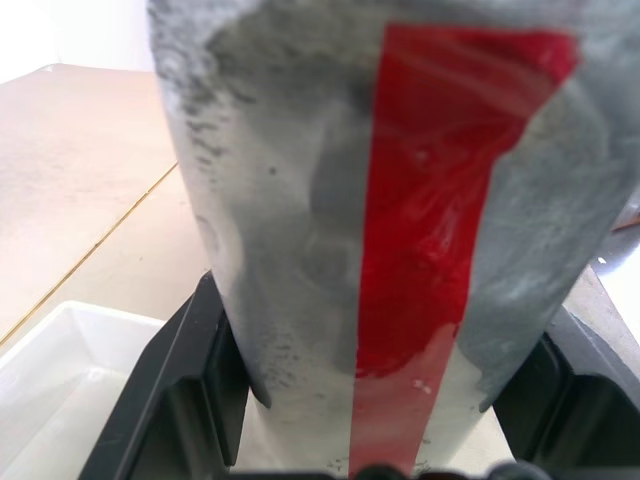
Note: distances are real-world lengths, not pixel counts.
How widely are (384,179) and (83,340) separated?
215 mm

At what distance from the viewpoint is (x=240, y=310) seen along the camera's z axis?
60 millimetres

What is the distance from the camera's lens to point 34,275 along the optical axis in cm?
27.1

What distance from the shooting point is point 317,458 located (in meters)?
0.078

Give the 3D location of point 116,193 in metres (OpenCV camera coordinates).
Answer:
(-0.183, -0.043, 0.353)

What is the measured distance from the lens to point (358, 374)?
61mm

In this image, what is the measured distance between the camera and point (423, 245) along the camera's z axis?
0.191ft

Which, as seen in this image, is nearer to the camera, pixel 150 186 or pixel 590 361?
pixel 590 361

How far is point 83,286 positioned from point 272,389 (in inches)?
9.71

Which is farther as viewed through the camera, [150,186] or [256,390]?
[150,186]

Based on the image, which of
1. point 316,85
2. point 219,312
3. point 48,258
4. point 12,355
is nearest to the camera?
point 316,85

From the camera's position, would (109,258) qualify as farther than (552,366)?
Yes

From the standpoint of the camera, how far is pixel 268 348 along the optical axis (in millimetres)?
62

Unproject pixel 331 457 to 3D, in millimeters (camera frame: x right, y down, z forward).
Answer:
(2, 42, 76)

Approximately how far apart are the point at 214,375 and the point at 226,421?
0.011m

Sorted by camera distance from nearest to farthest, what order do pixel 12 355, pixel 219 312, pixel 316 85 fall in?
pixel 316 85 → pixel 219 312 → pixel 12 355

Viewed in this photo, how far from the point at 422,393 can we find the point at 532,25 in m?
0.054

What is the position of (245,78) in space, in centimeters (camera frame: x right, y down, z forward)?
(-0.9, -2.0, 4.8)

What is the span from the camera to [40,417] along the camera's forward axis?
18.7 centimetres

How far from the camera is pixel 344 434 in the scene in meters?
0.071

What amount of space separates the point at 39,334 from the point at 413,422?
7.39 inches

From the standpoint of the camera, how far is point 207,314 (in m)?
0.069

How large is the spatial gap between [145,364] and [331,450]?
0.039 m
